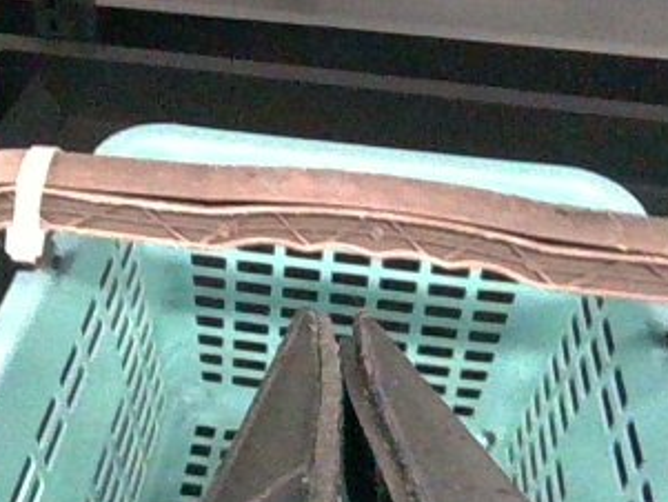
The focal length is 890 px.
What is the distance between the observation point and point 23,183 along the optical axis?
25.8cm

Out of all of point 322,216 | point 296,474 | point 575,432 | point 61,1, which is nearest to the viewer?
point 296,474

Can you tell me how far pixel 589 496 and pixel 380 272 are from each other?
0.503 ft

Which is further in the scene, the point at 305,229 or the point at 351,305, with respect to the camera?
the point at 351,305

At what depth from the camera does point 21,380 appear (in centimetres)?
34.1

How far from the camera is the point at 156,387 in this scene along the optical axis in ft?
1.77

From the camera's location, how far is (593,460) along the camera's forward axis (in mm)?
425

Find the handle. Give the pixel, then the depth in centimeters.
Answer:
[365, 212], 25.9 centimeters

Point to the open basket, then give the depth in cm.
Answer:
(653, 452), 37.3 cm

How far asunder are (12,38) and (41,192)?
0.60 metres

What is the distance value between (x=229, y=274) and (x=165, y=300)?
43 mm

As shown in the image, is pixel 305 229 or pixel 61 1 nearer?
pixel 305 229

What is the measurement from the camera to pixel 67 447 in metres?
0.39

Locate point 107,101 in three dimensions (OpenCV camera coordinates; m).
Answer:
(-0.209, -0.138, 0.794)

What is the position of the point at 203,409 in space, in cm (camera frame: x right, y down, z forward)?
(-8.4, 10.0, 57.3)

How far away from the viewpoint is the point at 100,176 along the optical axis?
0.26 meters

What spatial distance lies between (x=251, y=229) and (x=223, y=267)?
262 mm

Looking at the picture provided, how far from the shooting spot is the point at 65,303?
1.256 feet

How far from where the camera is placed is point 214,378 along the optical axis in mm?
573
